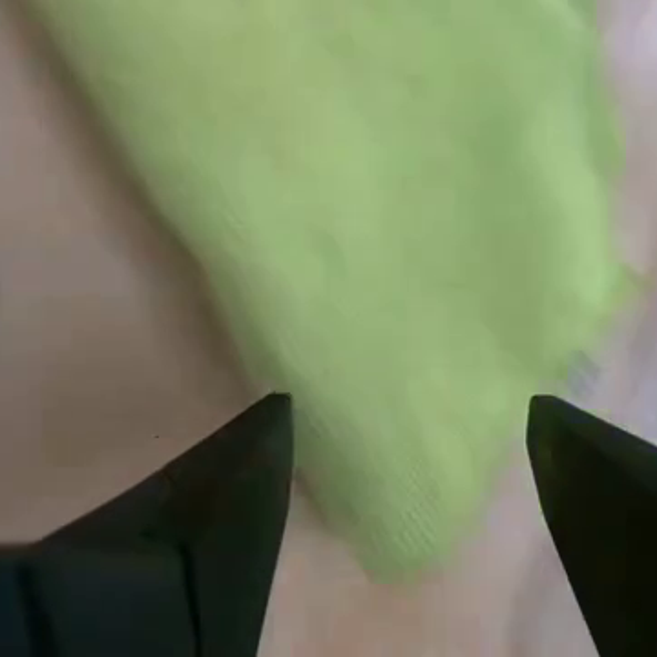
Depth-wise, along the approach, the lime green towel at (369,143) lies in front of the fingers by 5.7 centimetres.
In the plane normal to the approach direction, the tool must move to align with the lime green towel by 0.8 centimetres to the left and 4.8 centimetres up.
